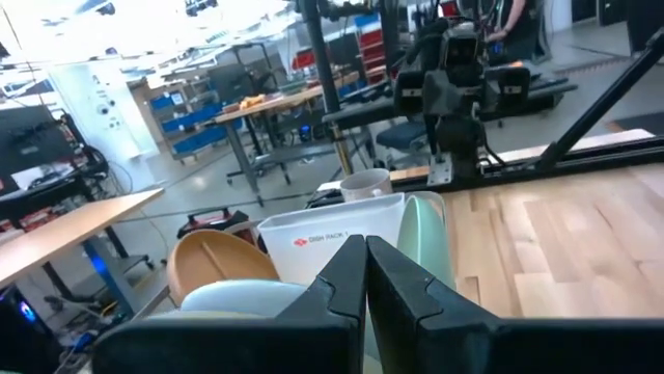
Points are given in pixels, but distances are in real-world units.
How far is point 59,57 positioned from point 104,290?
9.827 ft

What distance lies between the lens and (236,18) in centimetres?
432.2

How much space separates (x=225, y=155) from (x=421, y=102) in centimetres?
504.9

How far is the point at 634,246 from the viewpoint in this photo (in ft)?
1.369

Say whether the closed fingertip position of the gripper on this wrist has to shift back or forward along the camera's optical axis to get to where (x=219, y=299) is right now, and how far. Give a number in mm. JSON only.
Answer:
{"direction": "forward", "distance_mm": 132}

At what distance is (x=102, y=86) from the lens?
13.570 feet

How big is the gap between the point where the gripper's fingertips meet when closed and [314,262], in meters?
0.304

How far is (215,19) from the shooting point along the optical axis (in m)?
4.304

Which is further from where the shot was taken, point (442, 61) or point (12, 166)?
point (12, 166)

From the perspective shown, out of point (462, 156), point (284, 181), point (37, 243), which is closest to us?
point (462, 156)

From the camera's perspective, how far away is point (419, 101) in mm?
502

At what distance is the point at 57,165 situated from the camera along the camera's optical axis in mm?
2437

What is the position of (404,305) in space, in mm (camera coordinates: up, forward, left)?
(-23, 66, -14)

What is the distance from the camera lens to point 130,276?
274.0 cm

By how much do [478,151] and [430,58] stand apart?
9.77 inches

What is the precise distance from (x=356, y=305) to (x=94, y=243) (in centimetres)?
225.5

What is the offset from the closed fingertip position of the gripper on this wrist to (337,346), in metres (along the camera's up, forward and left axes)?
(0.003, -0.075, 0.010)

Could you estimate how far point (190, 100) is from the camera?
462.3 centimetres

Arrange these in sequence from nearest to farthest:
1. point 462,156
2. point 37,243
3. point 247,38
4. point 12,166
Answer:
1. point 462,156
2. point 37,243
3. point 12,166
4. point 247,38

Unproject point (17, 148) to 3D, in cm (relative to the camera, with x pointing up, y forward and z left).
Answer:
(28.3, 223.0, 213.1)

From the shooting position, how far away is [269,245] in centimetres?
41.8

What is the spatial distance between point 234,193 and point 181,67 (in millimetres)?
2036

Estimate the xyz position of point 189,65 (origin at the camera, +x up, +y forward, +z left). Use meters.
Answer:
(1.671, 4.492, 1.959)

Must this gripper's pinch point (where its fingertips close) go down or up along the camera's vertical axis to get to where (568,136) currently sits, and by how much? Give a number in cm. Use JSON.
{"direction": "up", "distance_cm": 11.6}

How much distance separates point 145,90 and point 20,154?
8.356 feet

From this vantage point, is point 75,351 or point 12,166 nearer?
point 75,351

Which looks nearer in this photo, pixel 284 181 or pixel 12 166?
pixel 12 166
